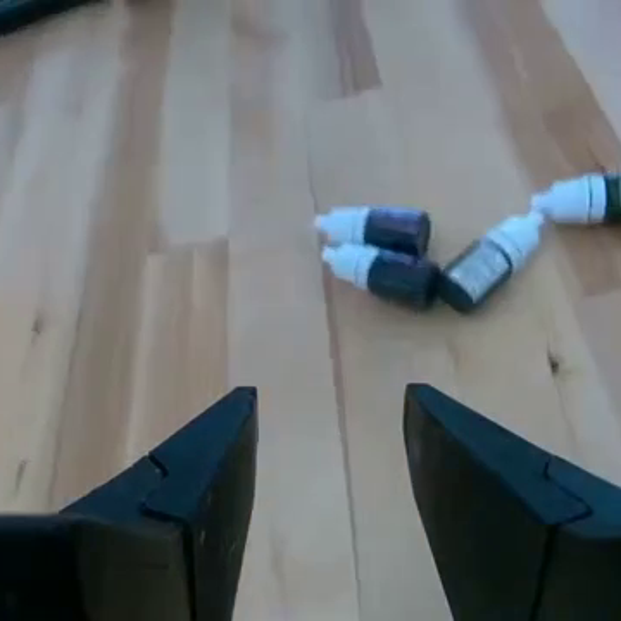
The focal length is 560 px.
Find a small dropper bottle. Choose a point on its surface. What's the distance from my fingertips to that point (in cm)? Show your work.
Where the fingertips would meet: pixel (334, 413), depth ≈ 11.0 cm
Small dropper bottle: pixel (395, 275), depth ≈ 21.2 cm
Forward = object depth - fingertip depth = 21.2 - 11.0 = 10.2 cm
Right of the fingertips ≈ 3.3 cm
Down from the fingertips ≈ -3.4 cm
Total distance = √(forward² + right² + down²) = √(10.2² + 3.3² + (-3.4)²) = 11.2 cm
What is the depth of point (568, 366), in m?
0.191
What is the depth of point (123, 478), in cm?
6.9
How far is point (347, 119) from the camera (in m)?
0.292
